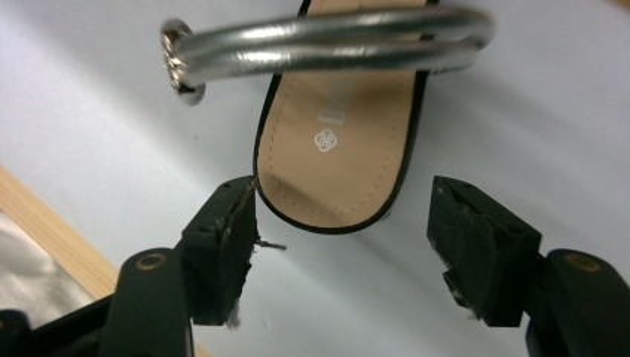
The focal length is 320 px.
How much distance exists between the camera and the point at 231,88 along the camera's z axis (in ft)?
0.55

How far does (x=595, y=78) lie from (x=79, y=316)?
0.20 metres

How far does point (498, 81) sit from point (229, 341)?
181mm

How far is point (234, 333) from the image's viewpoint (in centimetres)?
16.2

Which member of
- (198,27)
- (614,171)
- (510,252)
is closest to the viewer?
(510,252)

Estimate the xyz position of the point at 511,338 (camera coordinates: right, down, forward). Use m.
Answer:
(0.088, 0.072, 0.143)

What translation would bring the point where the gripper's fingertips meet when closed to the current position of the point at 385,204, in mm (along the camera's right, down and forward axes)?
(17, 3, 7)

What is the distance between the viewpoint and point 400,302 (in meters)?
0.15

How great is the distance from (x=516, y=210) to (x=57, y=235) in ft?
0.79

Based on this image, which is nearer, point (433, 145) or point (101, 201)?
point (433, 145)

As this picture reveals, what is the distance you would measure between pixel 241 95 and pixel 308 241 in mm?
82

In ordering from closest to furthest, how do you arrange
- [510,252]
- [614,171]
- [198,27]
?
[510,252]
[614,171]
[198,27]

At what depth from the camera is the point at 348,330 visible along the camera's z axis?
0.505ft

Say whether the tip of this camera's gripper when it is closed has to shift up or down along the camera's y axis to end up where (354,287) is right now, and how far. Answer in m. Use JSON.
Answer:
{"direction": "down", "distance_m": 0.046}

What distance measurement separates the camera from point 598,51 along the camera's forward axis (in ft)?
0.47

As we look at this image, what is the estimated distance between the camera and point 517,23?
14.8 cm

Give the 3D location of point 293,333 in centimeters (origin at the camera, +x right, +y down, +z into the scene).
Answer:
(-1.0, 7.6, 15.8)

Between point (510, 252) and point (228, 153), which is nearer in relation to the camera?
point (510, 252)

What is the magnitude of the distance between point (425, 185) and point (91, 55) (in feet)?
0.64

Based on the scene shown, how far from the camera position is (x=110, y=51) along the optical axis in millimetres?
180

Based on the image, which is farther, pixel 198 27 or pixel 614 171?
pixel 198 27

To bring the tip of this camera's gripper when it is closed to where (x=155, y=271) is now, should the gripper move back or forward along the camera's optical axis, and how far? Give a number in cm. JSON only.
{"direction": "back", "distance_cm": 4.9}

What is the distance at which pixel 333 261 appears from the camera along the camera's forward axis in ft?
0.51

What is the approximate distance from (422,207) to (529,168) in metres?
0.05

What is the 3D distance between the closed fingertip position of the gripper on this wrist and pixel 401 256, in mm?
59

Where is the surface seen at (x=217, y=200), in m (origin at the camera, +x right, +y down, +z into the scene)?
(-0.025, 0.006, 0.085)

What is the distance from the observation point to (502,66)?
0.487 ft
